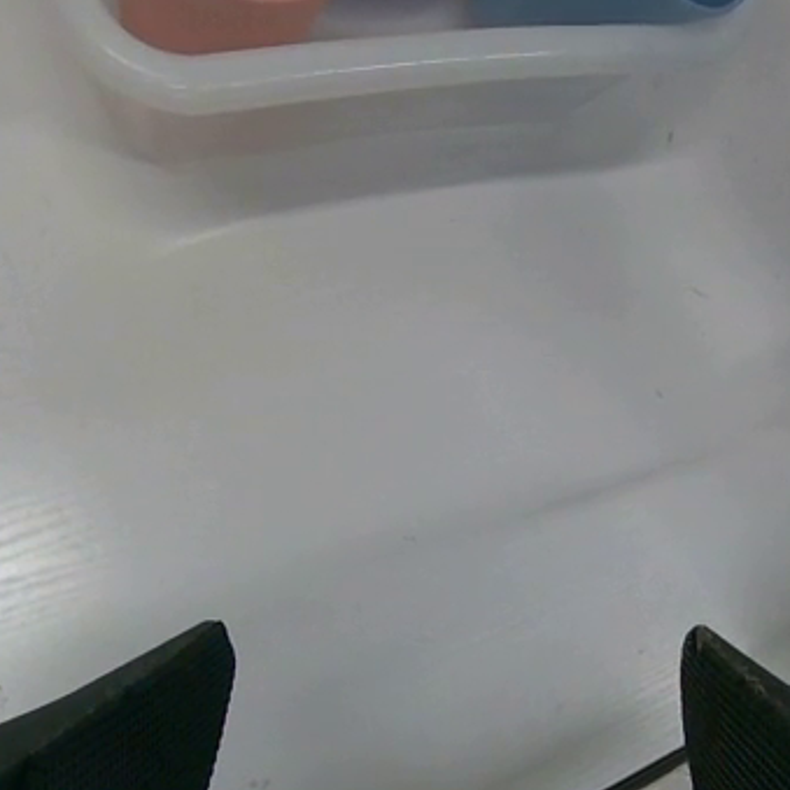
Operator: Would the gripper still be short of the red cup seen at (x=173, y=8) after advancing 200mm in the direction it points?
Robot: yes
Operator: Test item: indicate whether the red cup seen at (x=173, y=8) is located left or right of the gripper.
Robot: Left.
